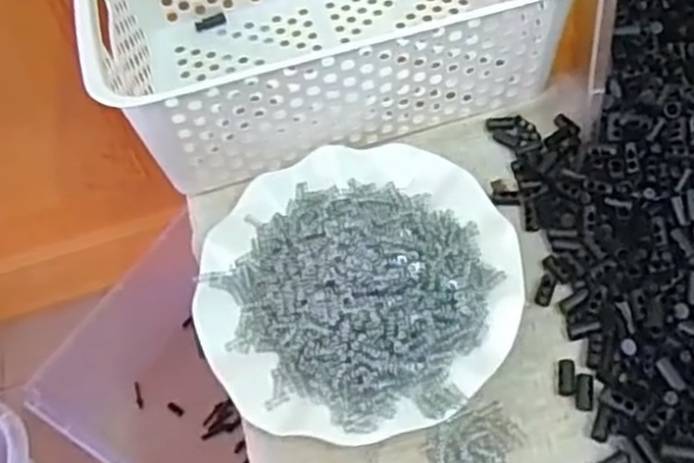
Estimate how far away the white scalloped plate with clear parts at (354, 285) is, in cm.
43.2
